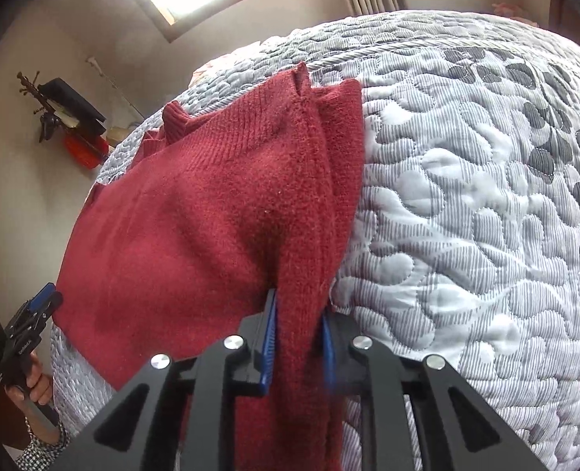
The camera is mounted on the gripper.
| the surface at column 347, row 439 distance to camera (cm) | 9 |
| farther-by the surface at column 96, row 213 vs the surface at column 451, row 111 (cm) | 21 |
| the surface at column 162, row 67 depth (from camera) (cm) | 155 |
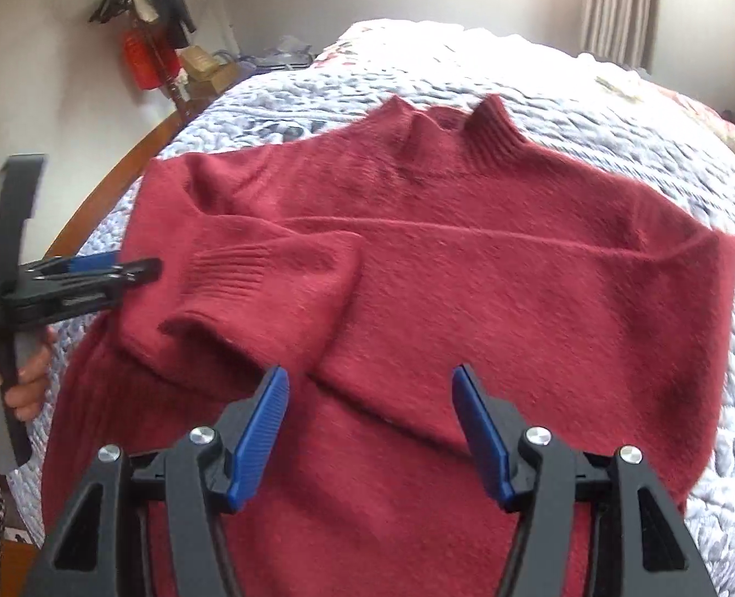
| the surface at column 481, row 434 distance to camera (cm) | 8 |
| farther-by the surface at column 426, row 260 vs the surface at column 382, row 476 (cm) | 6 |
| the surface at column 98, row 285 depth (from camera) (cm) | 15 |
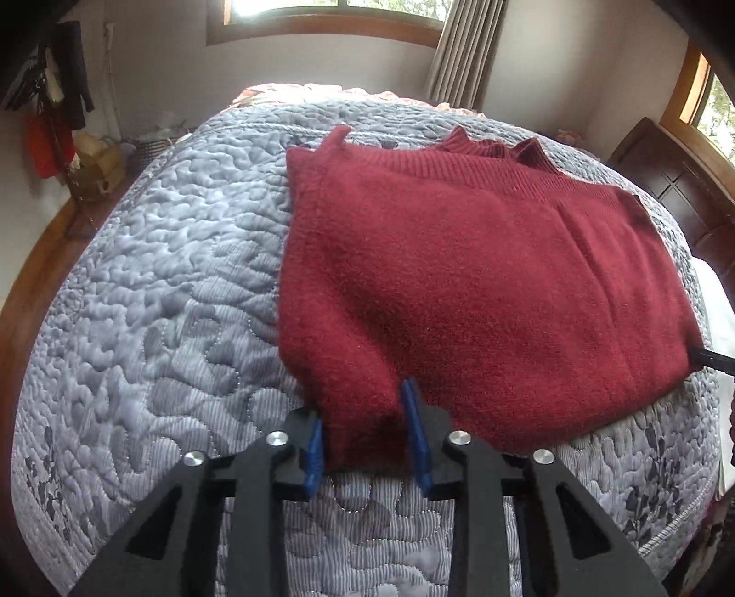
| the surface at column 214, row 270 distance to camera (cm) | 15 |
| farther-by the surface at column 360, row 125 vs the surface at column 468, row 203 (cm) | 9 |
| the surface at column 305, row 480 depth (from camera) (cm) | 7 |
